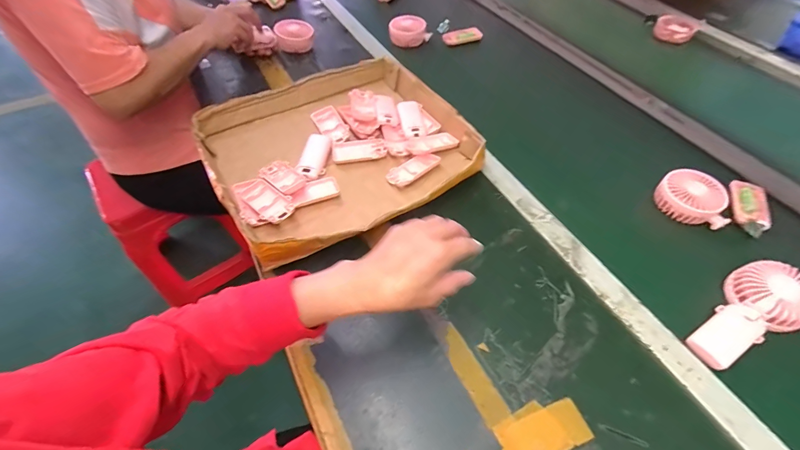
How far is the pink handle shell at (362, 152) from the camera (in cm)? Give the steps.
Opposite edges: (331, 154), (386, 147)
Real size ≈ 9.9 cm
Size in pixels = sqrt((386 - 331)^2 + (154 - 147)^2) = 55 px
Focal length ≈ 360 px
Depth = focal length * real size / size in pixels = 360 * 9.9 / 55 = 64.8 cm
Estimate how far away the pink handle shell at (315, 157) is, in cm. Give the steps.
Opposite edges: (325, 135), (306, 177)
Real size ≈ 8.1 cm
Size in pixels = sqrt((325 - 306)^2 + (177 - 135)^2) = 46 px
Depth = focal length * real size / size in pixels = 360 * 8.1 / 46 = 63.4 cm
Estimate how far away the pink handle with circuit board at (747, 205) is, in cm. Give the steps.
Opposite edges: (745, 181), (755, 238)
Real size ≈ 9.0 cm
Size in pixels = sqrt((755 - 745)^2 + (238 - 181)^2) = 58 px
Depth = focal length * real size / size in pixels = 360 * 9.0 / 58 = 55.9 cm
